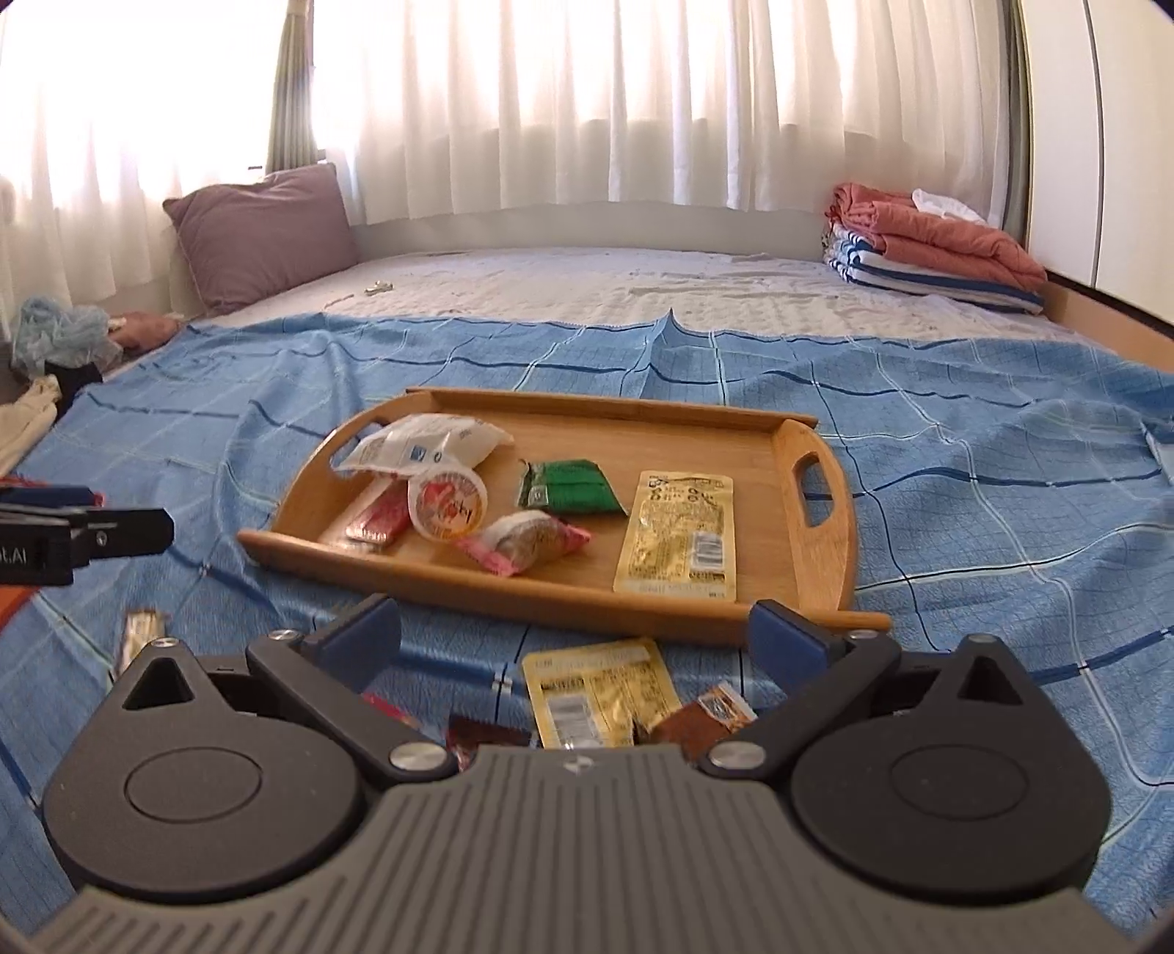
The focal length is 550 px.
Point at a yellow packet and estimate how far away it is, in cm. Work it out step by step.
Position in the image: (679, 533)
Edges: (627, 531), (734, 538)
Span in the image = √((734 - 627)² + (538 - 531)²) = 107 px
Actual span ≈ 6.4 cm
Distance from the camera = focal length · actual span / span in the image = 550 · 6.4 / 107 = 32.9 cm
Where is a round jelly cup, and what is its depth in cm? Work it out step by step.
Position in the image: (448, 503)
Edges: (447, 463), (447, 542)
Span in the image = 542 - 463 = 79 px
Actual span ≈ 4.7 cm
Distance from the camera = focal length · actual span / span in the image = 550 · 4.7 / 79 = 32.7 cm
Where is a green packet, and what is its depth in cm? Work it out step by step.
Position in the image: (569, 485)
Edges: (520, 490), (610, 486)
Span in the image = √((610 - 520)² + (490 - 486)²) = 90 px
Actual span ≈ 5.7 cm
Distance from the camera = focal length · actual span / span in the image = 550 · 5.7 / 90 = 34.8 cm
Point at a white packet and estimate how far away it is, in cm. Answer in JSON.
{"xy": [426, 445], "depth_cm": 36.0}
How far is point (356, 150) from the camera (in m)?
1.498
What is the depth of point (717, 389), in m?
0.535
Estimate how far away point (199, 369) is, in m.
0.716
